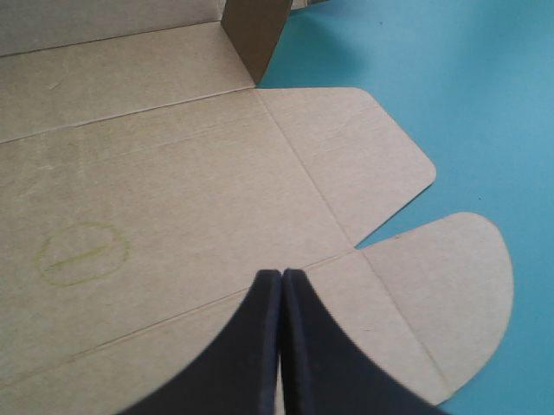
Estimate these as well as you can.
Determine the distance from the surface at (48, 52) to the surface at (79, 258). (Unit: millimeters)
About 226 mm apart.
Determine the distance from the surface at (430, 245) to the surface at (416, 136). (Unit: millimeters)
About 110 mm apart.
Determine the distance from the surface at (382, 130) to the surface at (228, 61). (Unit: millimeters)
About 159 mm apart.
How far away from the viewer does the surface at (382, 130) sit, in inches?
14.4 in.
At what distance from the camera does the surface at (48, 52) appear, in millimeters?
It's 394 mm away.
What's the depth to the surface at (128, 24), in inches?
Depth: 15.9 in.
